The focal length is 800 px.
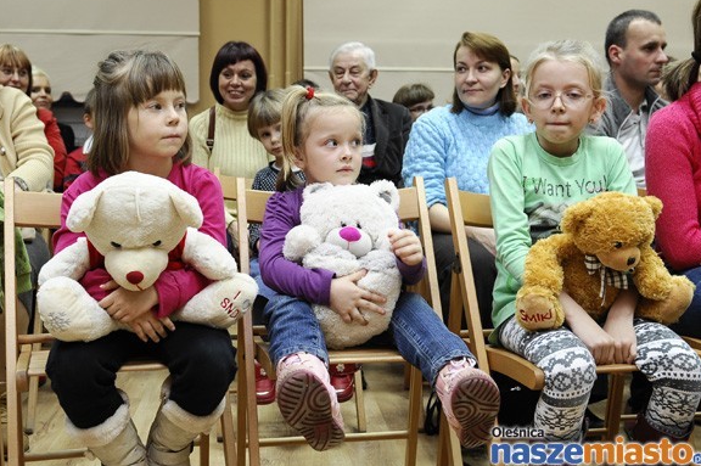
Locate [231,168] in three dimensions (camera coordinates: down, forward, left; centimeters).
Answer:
(-25, 307, 46)

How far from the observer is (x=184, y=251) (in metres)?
1.64

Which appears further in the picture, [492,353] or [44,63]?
[44,63]

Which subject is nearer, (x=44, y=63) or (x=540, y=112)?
(x=540, y=112)

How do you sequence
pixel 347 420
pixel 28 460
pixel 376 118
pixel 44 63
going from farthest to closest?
pixel 44 63 → pixel 376 118 → pixel 347 420 → pixel 28 460

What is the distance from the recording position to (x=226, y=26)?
4741 mm

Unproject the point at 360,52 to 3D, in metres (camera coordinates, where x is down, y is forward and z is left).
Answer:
(-0.78, 3.47, -0.04)

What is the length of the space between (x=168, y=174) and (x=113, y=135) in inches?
6.2

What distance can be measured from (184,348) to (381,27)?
3643mm

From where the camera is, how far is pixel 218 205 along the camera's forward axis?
1829 mm

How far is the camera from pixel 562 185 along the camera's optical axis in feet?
6.55

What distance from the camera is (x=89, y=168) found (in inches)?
71.1

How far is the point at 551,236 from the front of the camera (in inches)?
70.7

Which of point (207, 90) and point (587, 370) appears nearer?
point (587, 370)

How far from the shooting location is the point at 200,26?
15.5 feet

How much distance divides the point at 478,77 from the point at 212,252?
1.30 meters

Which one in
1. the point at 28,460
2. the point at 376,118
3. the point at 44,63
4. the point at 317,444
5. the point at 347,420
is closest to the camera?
the point at 317,444

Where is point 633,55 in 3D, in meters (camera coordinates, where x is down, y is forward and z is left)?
(-0.67, 3.02, -1.07)

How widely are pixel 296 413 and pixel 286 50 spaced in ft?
11.7

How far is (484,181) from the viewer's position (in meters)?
2.50

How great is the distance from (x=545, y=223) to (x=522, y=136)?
24 cm

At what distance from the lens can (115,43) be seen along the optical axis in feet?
15.3

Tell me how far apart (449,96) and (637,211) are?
3.32 m
